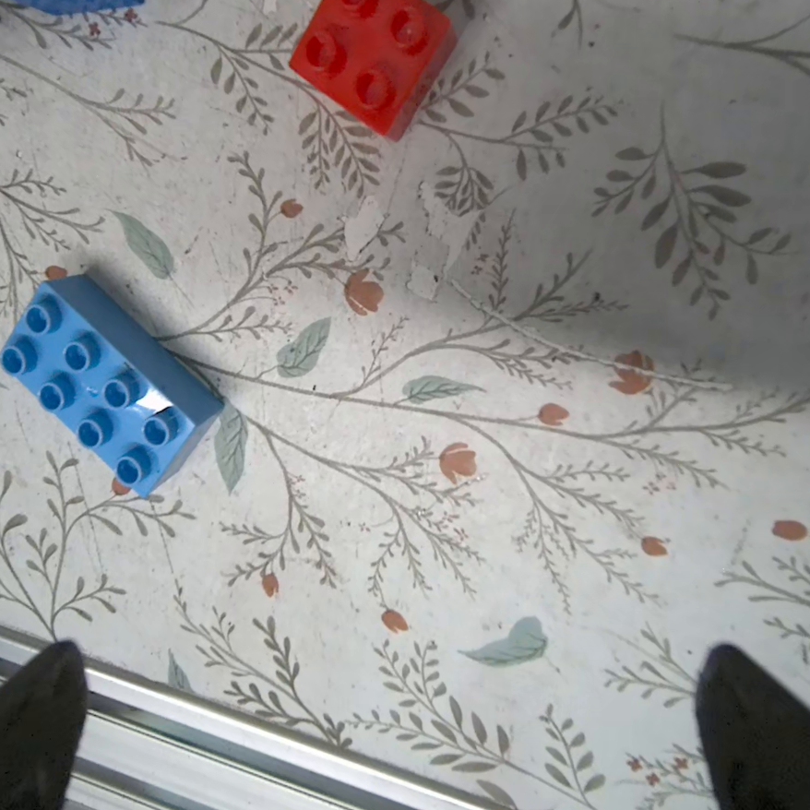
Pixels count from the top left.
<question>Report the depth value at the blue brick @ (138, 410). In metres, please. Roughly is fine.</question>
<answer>0.19</answer>
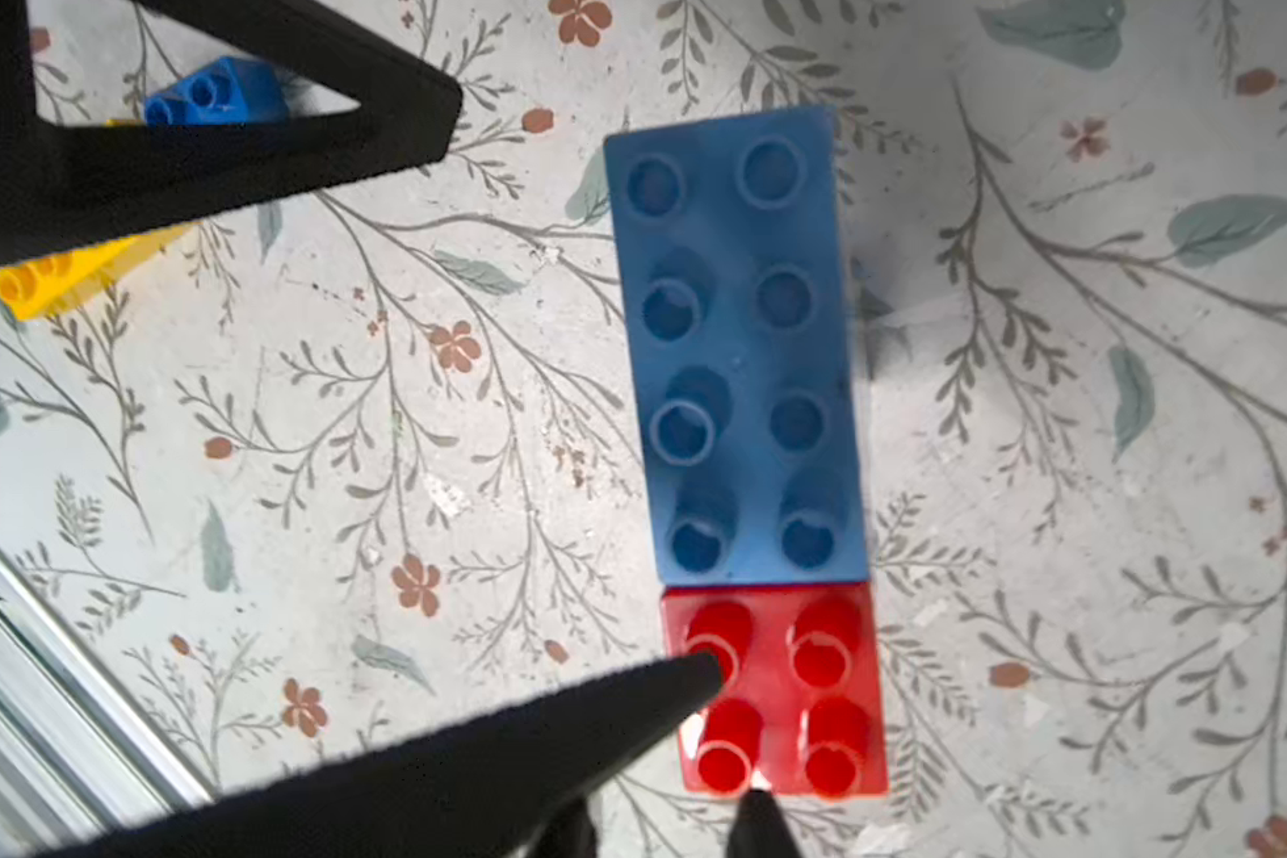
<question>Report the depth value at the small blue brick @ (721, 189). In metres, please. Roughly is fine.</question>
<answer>0.12</answer>
